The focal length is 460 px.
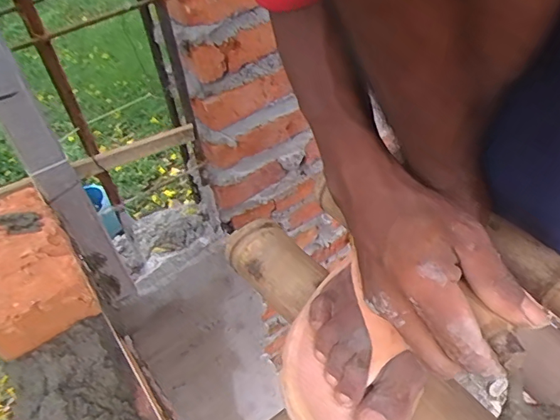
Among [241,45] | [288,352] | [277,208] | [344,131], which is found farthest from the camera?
[277,208]

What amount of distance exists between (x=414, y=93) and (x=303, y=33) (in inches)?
5.82

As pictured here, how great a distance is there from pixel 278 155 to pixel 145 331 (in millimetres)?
305

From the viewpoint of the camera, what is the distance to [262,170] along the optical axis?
0.637 m

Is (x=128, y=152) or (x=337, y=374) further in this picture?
(x=128, y=152)

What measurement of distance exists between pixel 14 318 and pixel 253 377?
66.6 centimetres

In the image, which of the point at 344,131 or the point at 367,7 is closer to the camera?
the point at 367,7

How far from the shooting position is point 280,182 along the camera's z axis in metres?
0.674

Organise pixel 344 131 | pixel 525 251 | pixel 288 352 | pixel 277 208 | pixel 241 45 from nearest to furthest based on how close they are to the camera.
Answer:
pixel 344 131 < pixel 288 352 < pixel 525 251 < pixel 241 45 < pixel 277 208

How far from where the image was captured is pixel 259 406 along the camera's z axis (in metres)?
1.041

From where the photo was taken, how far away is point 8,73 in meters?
0.369

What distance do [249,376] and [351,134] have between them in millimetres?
718

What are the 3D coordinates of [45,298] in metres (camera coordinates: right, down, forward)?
(-0.175, 0.066, 0.346)

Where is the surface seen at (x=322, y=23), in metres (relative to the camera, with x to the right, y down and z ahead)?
(0.030, -0.133, 0.330)

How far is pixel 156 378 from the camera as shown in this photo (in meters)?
0.734

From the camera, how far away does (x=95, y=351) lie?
1.148 feet

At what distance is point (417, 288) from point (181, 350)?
0.544m

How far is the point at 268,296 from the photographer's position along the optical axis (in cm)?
45.1

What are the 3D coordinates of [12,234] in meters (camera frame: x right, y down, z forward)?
(-0.230, 0.021, 0.400)

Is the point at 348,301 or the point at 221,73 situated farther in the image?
the point at 221,73

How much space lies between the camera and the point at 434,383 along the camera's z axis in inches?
14.31

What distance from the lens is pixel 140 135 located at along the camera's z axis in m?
2.715

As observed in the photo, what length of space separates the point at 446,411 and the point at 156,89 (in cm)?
268.8
